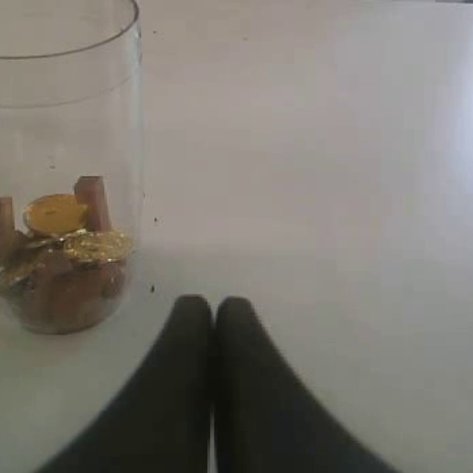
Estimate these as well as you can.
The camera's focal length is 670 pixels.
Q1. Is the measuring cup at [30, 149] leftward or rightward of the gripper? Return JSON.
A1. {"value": "left"}

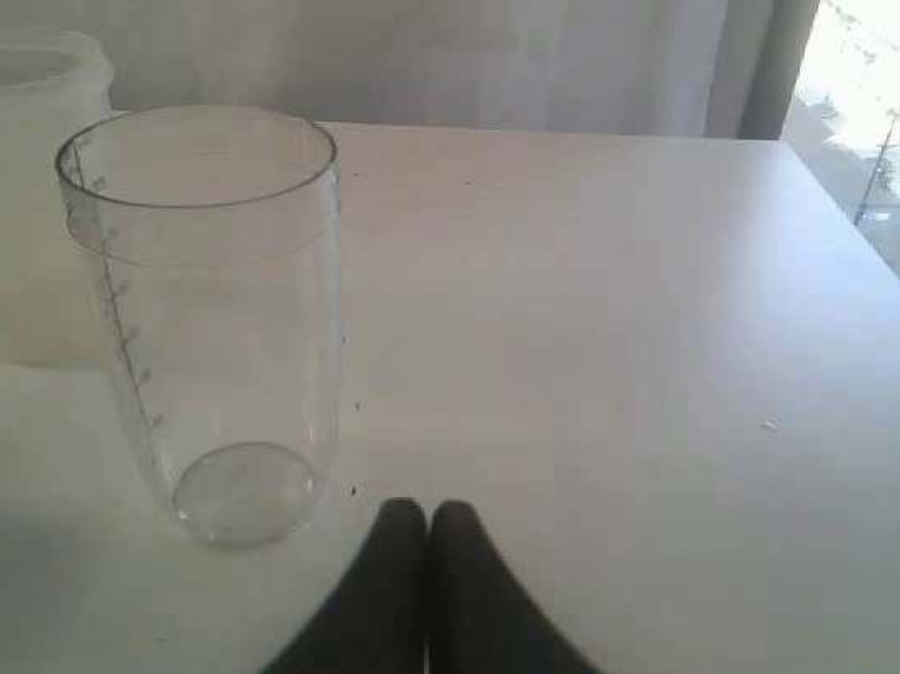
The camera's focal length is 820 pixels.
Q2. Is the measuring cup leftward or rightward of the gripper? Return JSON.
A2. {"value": "left"}

